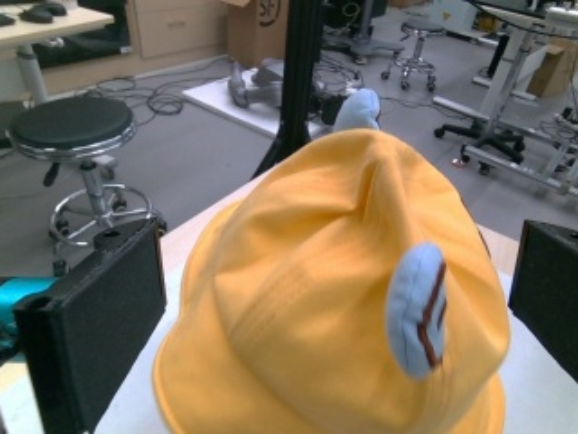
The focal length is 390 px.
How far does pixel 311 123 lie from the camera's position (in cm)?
221.9

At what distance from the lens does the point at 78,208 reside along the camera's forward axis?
1342 millimetres

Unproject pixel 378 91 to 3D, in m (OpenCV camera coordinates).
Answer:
(0.656, -0.920, 2.851)

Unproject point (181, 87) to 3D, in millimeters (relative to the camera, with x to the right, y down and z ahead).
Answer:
(-695, -838, 2553)

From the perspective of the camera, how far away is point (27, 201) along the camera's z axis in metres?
1.548

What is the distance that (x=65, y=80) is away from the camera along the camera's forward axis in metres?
2.371

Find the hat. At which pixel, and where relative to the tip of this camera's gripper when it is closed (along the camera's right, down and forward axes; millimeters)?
(313,299), offset (-2, 27, 50)

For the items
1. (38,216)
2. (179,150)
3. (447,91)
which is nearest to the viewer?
(38,216)

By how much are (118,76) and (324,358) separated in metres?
2.856

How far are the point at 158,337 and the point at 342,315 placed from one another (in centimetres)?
31.4

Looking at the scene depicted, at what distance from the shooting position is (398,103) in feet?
8.851

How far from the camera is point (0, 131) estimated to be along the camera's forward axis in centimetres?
184.4

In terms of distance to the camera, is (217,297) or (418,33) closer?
(217,297)

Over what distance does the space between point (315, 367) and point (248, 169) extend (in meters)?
1.744

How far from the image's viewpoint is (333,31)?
12.345 ft

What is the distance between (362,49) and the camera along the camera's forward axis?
132.35 inches

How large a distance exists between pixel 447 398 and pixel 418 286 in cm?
6.1

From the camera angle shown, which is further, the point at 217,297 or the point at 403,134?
the point at 403,134
